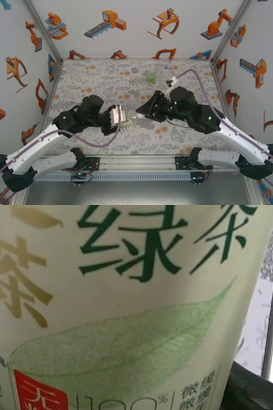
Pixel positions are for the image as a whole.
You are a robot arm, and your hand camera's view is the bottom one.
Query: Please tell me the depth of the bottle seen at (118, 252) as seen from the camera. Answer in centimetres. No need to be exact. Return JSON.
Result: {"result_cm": 6}
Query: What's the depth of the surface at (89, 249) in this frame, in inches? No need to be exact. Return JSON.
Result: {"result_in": 2}
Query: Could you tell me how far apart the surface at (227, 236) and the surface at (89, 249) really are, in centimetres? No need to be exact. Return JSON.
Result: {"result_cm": 2}
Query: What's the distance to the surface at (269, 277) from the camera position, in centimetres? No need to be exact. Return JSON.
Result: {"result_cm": 35}
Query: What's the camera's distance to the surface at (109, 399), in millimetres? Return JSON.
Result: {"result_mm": 77}
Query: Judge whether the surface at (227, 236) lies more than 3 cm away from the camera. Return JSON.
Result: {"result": true}
